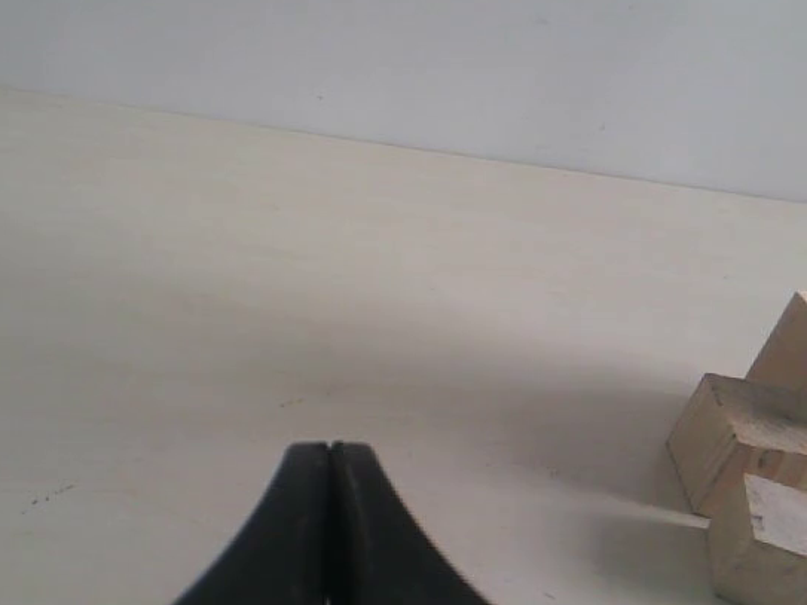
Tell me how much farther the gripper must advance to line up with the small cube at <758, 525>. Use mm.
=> 149 mm
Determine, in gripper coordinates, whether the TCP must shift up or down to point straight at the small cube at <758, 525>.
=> down
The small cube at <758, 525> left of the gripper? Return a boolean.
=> false
